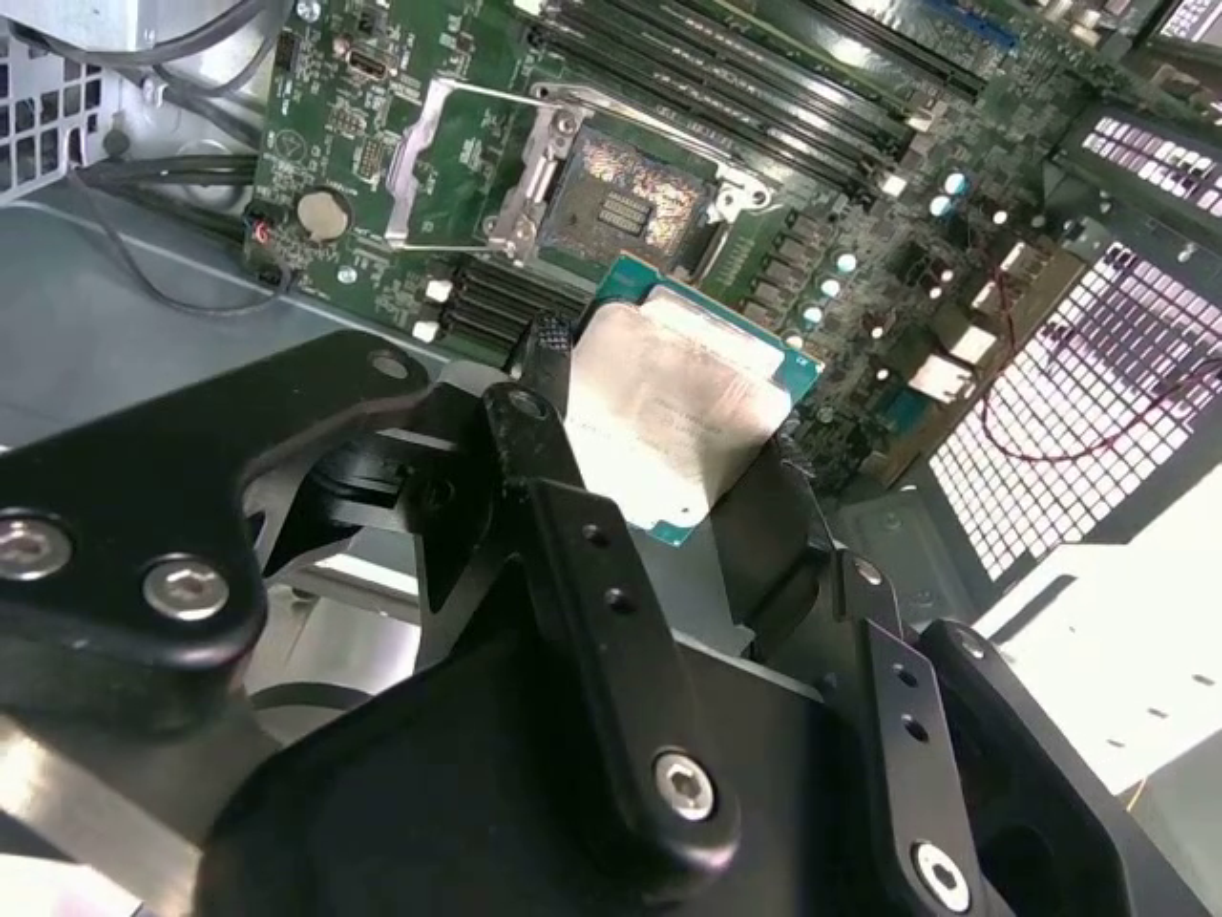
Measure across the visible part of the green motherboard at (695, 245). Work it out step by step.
Real span ≈ 33.2 cm
Edges: (247, 245), (1051, 245)
Span in the image = 1051 − 247 = 804 px
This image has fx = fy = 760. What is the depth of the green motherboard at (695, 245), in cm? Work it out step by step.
Depth = focal length × real span / span in the image = 760 × 33.2 / 804 = 31.4 cm
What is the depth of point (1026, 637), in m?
0.258
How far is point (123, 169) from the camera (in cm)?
30.7
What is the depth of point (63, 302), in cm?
27.0
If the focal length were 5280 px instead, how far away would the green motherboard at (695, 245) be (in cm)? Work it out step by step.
Depth = focal length × real span / span in the image = 5280 × 33.2 / 804 = 218.0 cm
